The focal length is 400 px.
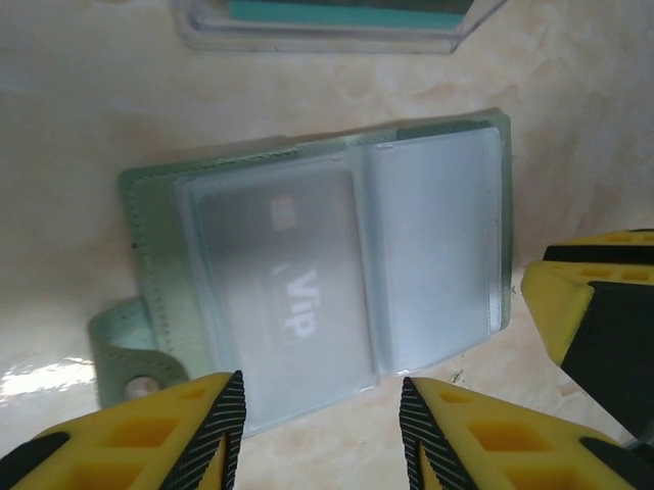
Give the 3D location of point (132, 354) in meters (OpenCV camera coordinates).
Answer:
(-0.048, 0.027, 0.103)

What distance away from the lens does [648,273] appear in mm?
138

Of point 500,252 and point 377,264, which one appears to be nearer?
point 377,264

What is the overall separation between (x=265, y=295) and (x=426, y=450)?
79mm

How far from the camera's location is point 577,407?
0.841 feet

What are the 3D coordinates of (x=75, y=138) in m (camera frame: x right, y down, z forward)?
(-0.069, -0.031, 0.112)

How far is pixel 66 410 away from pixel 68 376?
1.2 centimetres

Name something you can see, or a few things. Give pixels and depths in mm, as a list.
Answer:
- grey credit card (281, 291): 142 mm

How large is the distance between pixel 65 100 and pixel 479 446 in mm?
128

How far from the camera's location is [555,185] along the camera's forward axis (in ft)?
0.668

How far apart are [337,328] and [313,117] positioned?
78 mm

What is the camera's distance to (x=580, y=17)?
0.188 m

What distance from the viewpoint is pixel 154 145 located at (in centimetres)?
12.2

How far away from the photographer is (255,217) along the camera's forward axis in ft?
0.436

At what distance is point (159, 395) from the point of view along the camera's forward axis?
0.078 metres

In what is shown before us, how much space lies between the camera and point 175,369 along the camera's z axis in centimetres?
10.3

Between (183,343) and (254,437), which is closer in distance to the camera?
(183,343)
